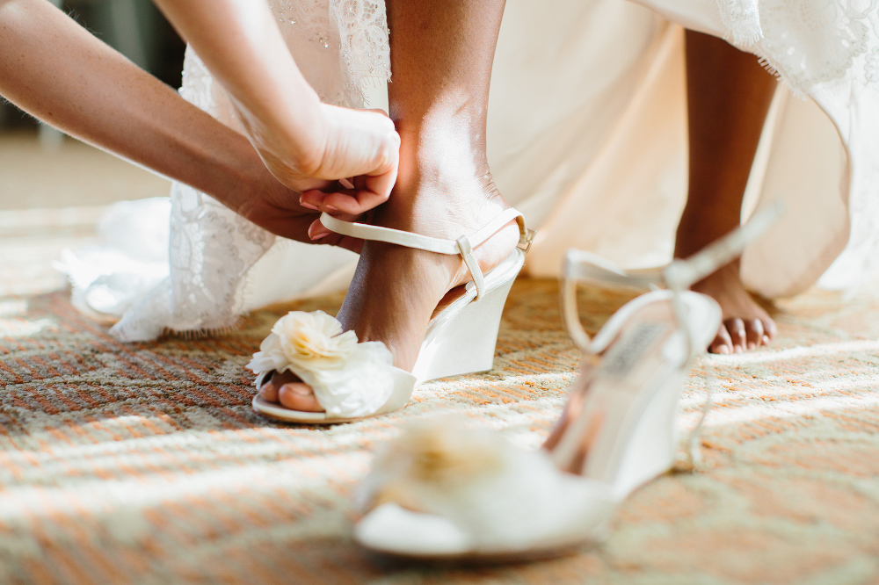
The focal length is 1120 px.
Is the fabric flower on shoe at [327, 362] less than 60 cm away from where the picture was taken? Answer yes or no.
No
